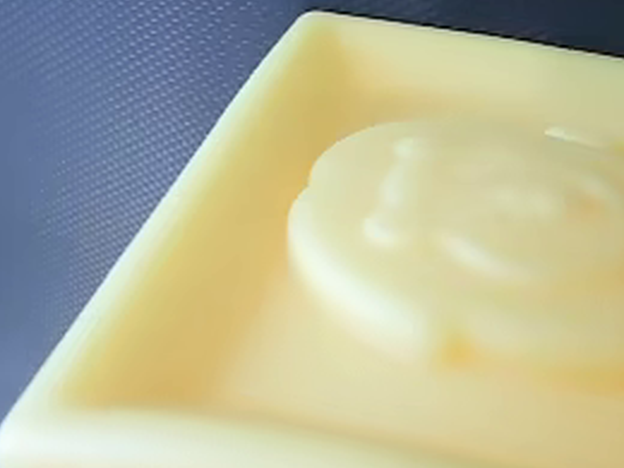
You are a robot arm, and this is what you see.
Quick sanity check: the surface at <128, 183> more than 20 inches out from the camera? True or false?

False.

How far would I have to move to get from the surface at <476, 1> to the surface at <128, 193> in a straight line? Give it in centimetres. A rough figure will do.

9 centimetres

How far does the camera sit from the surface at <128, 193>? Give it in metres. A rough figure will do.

Roughly 0.18 metres from the viewpoint.

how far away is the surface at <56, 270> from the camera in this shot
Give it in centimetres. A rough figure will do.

The depth is 20 centimetres.

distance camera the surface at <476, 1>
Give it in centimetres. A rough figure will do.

14 centimetres from the camera.

